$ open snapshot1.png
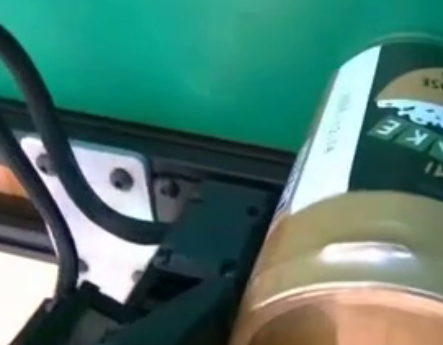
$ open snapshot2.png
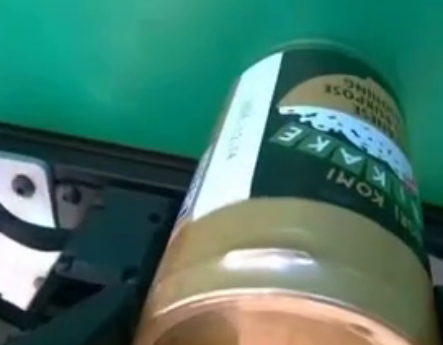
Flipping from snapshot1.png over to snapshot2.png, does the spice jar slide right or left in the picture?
left
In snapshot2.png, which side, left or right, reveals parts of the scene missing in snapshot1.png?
right
